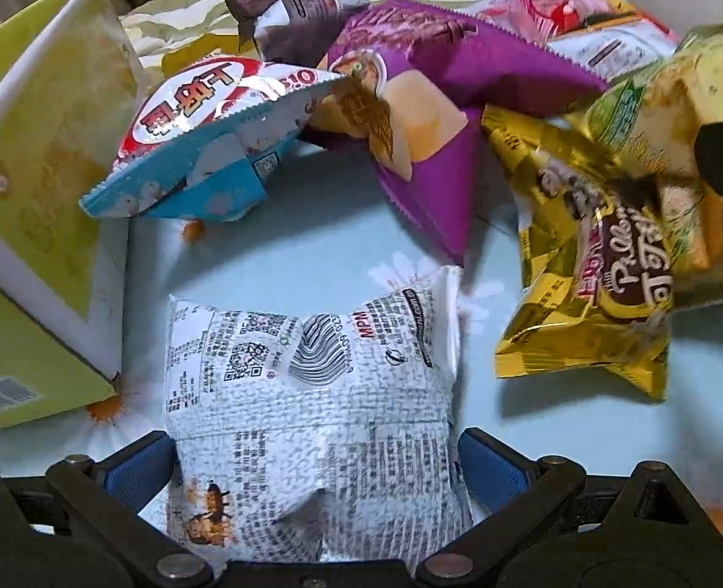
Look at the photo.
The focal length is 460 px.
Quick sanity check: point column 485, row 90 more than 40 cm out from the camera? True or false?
false

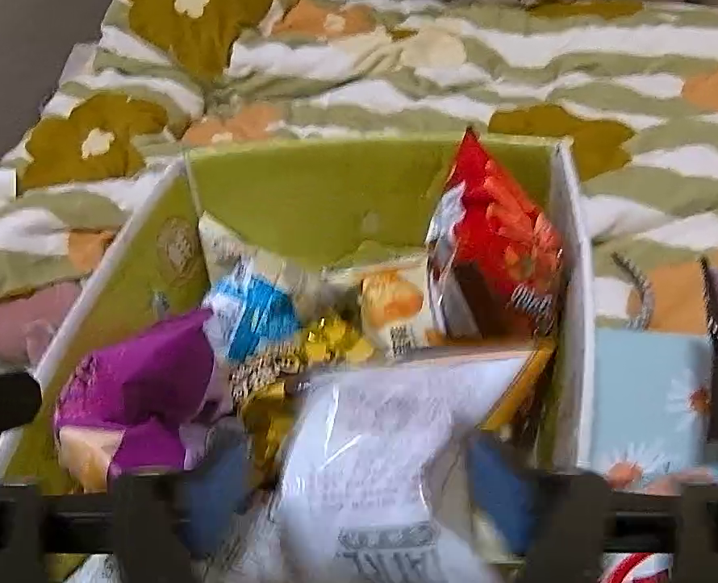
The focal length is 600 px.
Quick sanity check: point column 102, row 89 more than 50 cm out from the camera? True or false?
true

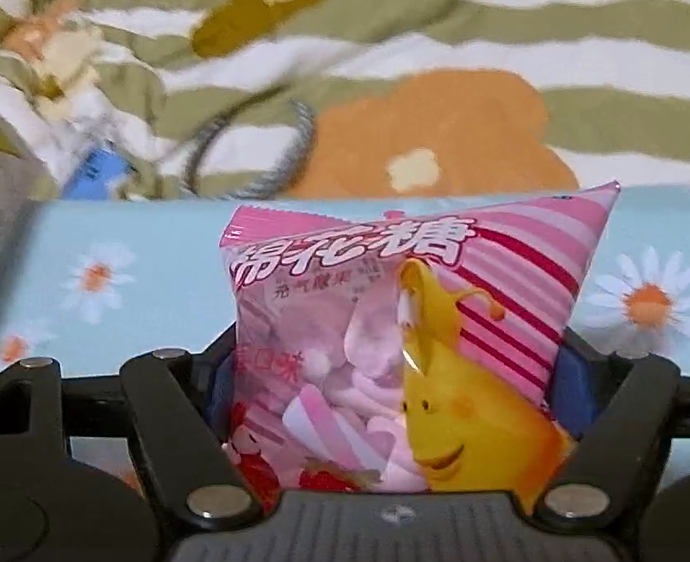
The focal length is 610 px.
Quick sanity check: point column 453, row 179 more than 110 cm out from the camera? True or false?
false

